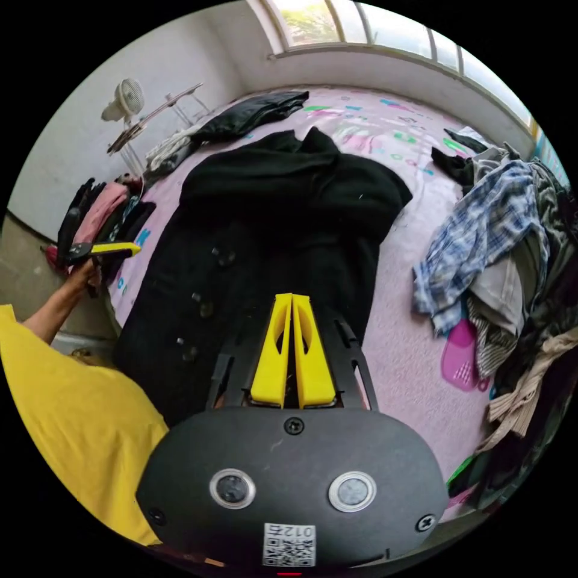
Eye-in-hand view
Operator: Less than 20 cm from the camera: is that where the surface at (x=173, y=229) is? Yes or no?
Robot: no
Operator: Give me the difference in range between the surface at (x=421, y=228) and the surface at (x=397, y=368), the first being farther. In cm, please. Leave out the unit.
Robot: 5.9
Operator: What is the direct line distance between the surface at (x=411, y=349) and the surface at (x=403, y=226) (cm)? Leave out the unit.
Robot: 27.3
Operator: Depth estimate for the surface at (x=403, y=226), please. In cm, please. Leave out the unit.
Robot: 32.3
